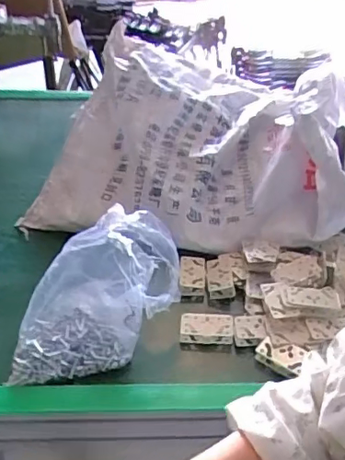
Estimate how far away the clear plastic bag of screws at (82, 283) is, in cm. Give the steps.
Opposite edges: (151, 212), (13, 385)
Physical size ≈ 30.1 cm
Size in the image = √((151 − 13)² + (385 − 212)²) = 221 px
Focal length ≈ 550 px
Depth = focal length × physical size / size in the image = 550 × 30.1 / 221 = 74.9 cm
